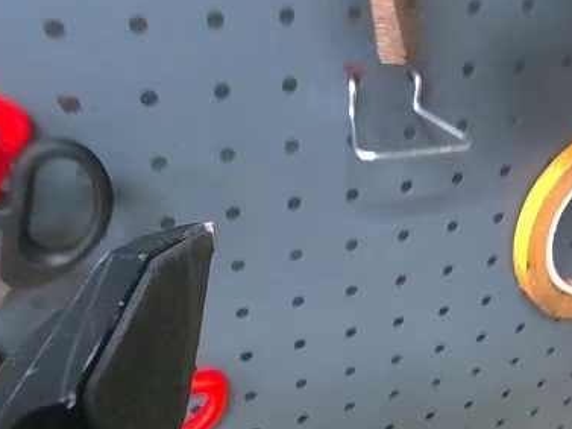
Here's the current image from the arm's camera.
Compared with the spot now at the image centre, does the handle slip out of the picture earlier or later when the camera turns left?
later
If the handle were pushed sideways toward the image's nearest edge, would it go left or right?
left
